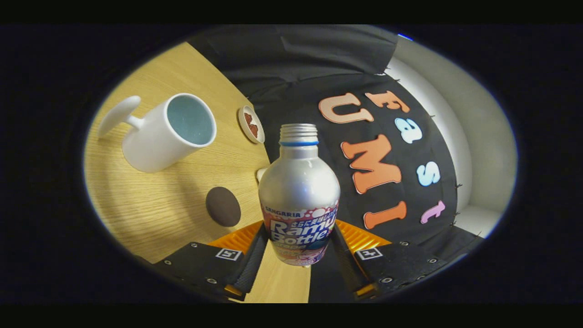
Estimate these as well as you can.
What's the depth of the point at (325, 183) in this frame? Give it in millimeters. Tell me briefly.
The depth of the point at (325, 183) is 100 mm.
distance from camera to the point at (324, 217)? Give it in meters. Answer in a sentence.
The point at (324, 217) lies at roughly 0.104 m from the camera.
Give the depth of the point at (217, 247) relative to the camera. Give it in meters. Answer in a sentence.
Relative to the camera, the point at (217, 247) sits at a depth of 0.076 m.
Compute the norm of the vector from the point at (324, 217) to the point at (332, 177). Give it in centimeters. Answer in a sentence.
The vector from the point at (324, 217) to the point at (332, 177) has a length of 3.4 cm.
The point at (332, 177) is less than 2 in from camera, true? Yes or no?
No.
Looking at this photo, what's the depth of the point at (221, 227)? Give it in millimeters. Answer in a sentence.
Looking through the camera, the point at (221, 227) is about 209 mm away.
